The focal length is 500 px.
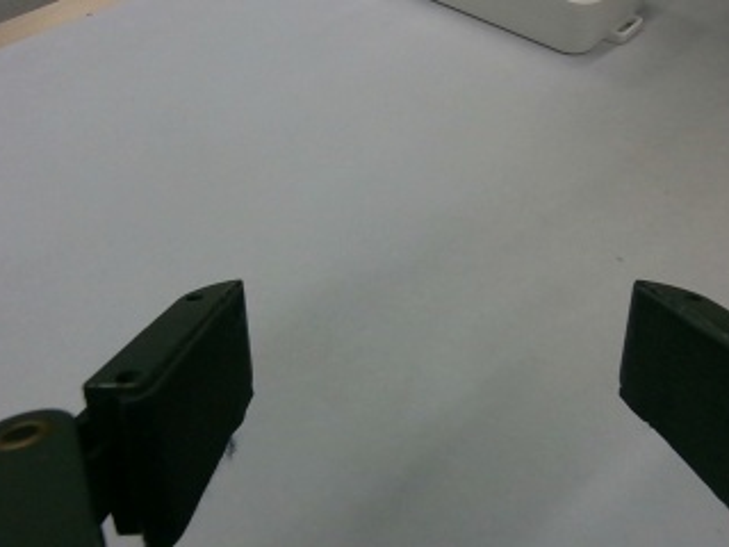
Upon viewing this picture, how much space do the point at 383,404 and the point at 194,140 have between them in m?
0.176

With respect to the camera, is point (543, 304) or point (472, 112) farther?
point (472, 112)

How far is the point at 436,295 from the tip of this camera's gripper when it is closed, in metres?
0.074

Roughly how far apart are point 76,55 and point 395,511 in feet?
1.112

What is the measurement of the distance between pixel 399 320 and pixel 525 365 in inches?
1.86

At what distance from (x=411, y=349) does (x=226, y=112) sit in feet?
0.572

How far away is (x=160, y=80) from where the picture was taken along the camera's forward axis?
299mm

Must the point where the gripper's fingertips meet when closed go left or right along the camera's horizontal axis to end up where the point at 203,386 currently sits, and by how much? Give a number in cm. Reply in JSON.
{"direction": "left", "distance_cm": 4.2}

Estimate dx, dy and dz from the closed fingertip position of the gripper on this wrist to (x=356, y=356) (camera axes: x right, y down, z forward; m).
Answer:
(-0.020, 0.022, 0.064)

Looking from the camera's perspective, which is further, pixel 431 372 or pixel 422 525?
pixel 431 372

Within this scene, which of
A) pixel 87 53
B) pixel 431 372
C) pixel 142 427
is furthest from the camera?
pixel 87 53

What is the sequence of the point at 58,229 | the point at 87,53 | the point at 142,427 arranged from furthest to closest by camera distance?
the point at 87,53, the point at 58,229, the point at 142,427

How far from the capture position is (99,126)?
0.919ft

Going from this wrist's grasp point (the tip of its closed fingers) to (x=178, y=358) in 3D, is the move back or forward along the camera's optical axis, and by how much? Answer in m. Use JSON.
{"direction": "back", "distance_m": 0.041}

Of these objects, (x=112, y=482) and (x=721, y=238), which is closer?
(x=112, y=482)

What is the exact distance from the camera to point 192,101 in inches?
11.12

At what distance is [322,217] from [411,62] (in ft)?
0.389

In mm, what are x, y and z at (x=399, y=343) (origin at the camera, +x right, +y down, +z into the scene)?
(13, 25, 177)

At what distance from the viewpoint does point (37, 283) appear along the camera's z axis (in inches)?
8.64

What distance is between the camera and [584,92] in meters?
0.240

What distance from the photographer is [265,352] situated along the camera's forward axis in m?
0.183

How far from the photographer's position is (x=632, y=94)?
23.5cm

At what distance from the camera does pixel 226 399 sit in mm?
87

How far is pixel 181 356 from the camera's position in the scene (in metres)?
0.073

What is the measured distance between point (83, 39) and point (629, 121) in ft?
1.126

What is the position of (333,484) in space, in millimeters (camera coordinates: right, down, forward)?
(-9, 65, 153)

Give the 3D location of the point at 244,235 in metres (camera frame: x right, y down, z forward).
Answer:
(-0.051, -0.016, 0.218)
